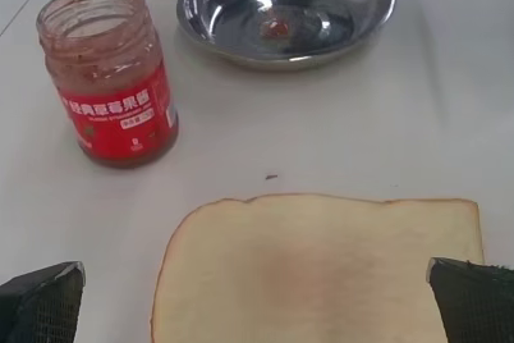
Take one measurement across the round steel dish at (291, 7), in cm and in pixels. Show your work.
Physical size ≈ 14.0 cm
Opposite edges: (178, 7), (393, 7)
Size in pixels = 393 - 178 = 215 px
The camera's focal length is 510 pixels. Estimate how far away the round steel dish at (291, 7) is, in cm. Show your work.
Distance = focal length × physical size / size in pixels = 510 × 14.0 / 215 = 33.2 cm
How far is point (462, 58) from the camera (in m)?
0.310
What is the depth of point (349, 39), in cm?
30.4
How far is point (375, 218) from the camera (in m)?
0.232
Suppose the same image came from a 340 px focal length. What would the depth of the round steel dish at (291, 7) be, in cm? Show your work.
Distance = focal length × physical size / size in pixels = 340 × 14.0 / 215 = 22.1 cm
